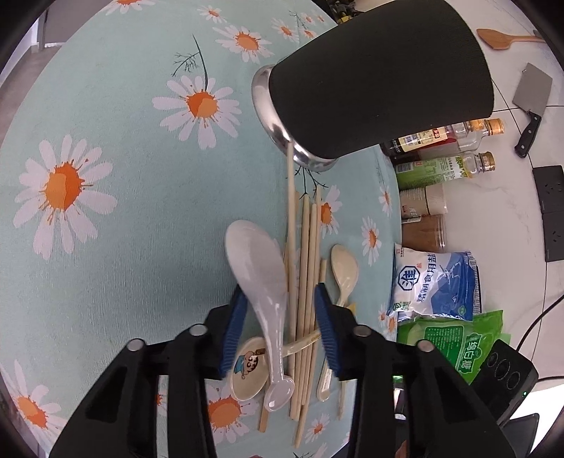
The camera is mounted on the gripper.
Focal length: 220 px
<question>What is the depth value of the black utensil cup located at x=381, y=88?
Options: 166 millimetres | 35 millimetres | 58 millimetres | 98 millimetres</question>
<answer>98 millimetres</answer>
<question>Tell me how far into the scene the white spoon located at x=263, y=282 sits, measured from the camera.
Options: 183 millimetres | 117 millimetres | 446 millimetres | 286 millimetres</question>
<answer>117 millimetres</answer>
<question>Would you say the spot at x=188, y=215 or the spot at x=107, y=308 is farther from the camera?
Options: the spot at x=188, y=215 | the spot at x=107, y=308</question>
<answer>the spot at x=188, y=215</answer>
